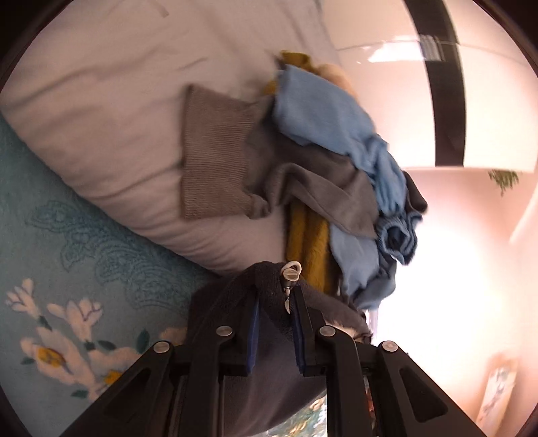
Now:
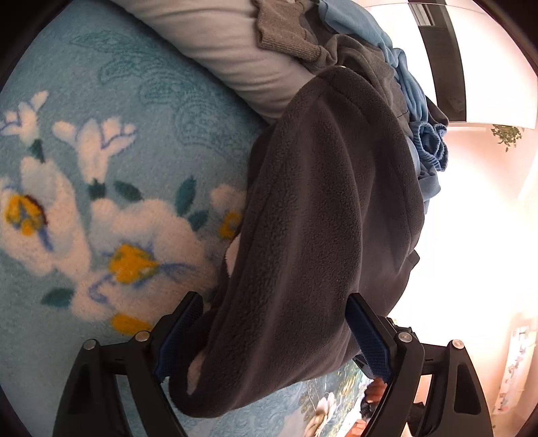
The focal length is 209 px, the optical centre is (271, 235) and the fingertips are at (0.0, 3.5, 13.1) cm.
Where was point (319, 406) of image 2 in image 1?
out of view
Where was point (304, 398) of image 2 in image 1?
out of view
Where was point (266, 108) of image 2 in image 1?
[201, 263]
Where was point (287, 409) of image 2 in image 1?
out of view
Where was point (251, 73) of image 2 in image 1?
[181, 244]
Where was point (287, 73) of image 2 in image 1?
[219, 234]
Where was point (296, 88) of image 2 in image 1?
[227, 246]
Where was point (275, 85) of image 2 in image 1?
[205, 250]
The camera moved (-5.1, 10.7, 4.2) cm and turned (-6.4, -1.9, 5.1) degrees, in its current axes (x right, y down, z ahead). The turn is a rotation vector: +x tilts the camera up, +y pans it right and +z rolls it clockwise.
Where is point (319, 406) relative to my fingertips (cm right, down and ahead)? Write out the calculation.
Same point in image 1: out of view, so can't triangulate
Depth ≈ 22.2 cm
Right of the camera ≈ 7.1 cm
Down from the camera ≈ 24.9 cm
Offset = (right, down, depth) - fingertips = (7.1, 24.9, 22.2) - (0.0, 3.5, 13.1) = (7.1, 21.4, 9.1) cm
Between the fingers? no
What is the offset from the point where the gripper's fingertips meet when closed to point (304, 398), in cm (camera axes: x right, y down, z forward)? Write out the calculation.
Same point in image 1: out of view, so can't triangulate
Depth ≈ 18.7 cm
Right of the camera ≈ 3.9 cm
Down from the camera ≈ 19.1 cm
Offset = (right, down, depth) - fingertips = (3.9, 19.1, 18.7) - (0.0, 3.5, 13.1) = (3.9, 15.6, 5.6) cm
Between the fingers? no
